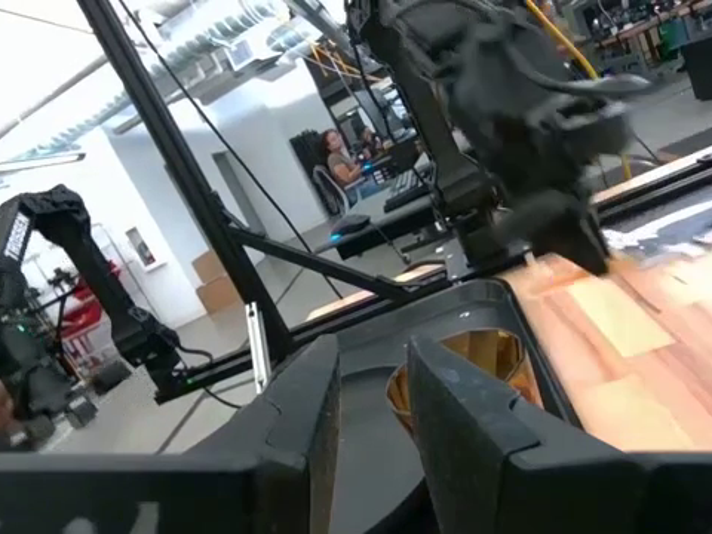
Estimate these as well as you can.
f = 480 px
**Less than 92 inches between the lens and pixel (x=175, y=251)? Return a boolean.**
false

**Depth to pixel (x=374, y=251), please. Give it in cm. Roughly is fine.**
123

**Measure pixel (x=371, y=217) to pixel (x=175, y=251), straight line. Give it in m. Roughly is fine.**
4.40

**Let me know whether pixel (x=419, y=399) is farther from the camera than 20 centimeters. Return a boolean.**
false

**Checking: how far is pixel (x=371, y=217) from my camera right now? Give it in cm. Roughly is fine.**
128

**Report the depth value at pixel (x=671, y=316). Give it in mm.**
435

